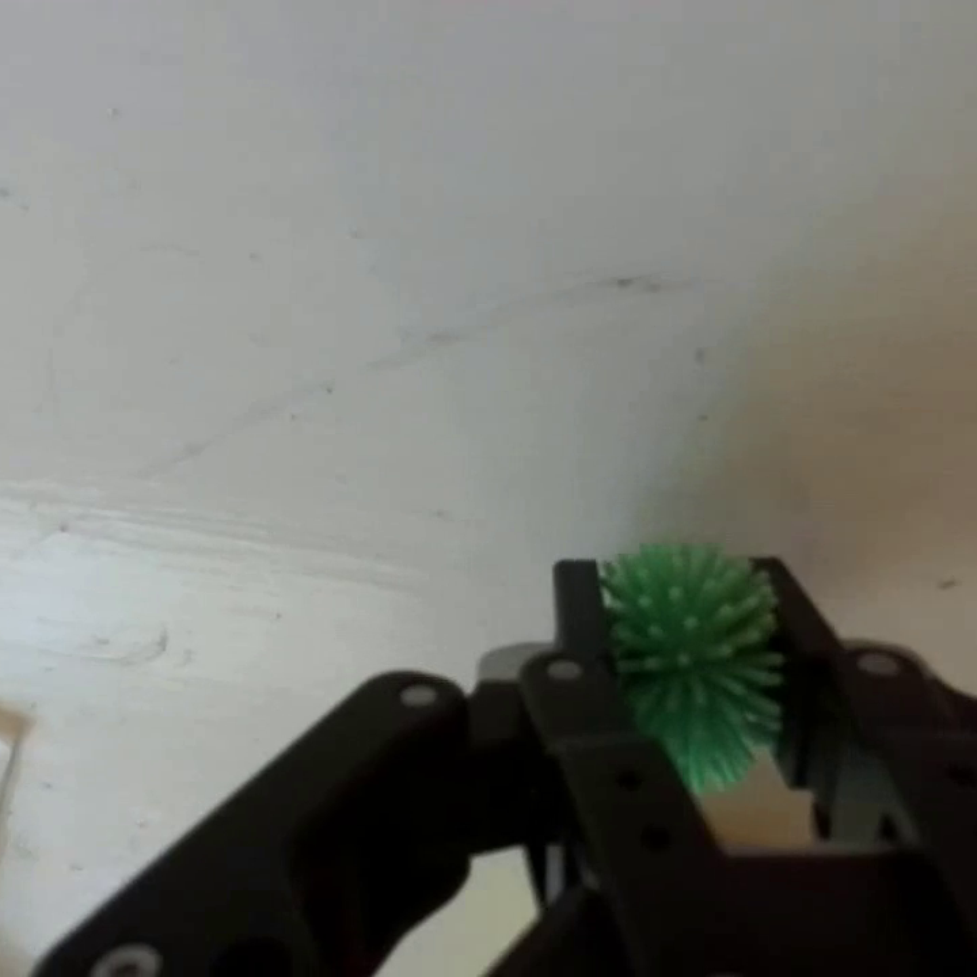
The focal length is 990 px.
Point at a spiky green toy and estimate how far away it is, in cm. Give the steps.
Position in the image: (695, 680)
Edge pixels: (678, 543), (724, 788)
Size in the image = sqrt((724 - 678)^2 + (788 - 543)^2) = 249 px
Real size: about 3.8 cm
Depth = focal length * real size / size in the image = 990 * 3.8 / 249 = 15.1 cm
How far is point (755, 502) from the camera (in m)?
0.186
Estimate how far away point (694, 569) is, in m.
0.155
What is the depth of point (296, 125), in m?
0.176
